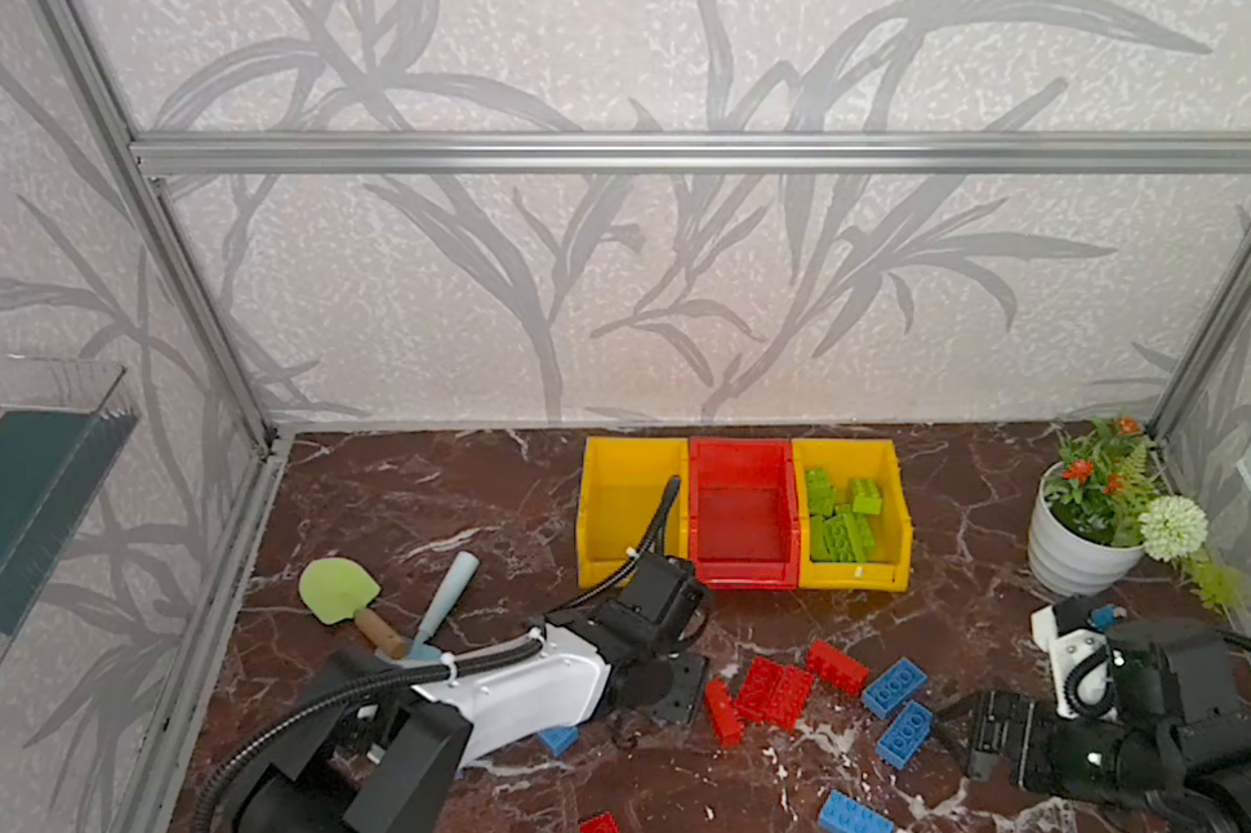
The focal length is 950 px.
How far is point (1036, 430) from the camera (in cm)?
125.3
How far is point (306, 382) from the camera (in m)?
1.215
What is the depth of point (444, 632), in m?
1.035
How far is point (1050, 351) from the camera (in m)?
1.196
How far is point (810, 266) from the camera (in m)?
1.096
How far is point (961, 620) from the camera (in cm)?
104.7
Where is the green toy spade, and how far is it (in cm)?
(333, 588), 107.2 cm
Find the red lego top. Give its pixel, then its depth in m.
(829, 663), 0.986 m
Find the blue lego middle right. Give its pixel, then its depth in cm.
(903, 740), 93.4 cm
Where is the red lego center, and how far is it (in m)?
(773, 693), 0.968 m
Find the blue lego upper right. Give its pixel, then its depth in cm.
(884, 694), 96.6 cm
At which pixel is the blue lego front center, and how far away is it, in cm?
(855, 823), 88.6 cm
